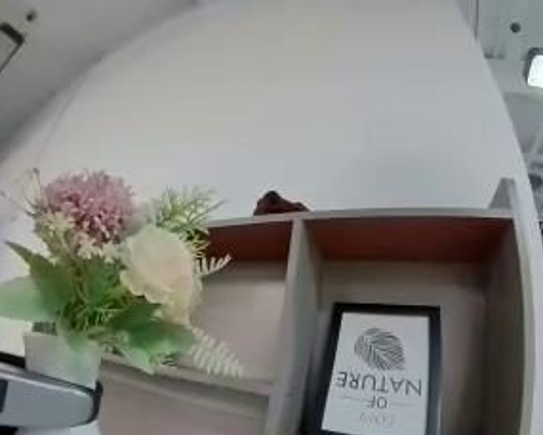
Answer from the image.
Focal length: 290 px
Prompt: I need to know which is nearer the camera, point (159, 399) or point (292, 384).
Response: Point (292, 384).

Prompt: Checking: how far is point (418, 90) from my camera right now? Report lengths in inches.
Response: 23.6 inches.

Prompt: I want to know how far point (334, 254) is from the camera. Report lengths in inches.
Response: 17.5 inches.

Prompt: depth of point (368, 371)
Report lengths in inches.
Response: 13.0 inches.

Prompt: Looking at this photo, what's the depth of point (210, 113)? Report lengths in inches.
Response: 32.3 inches.

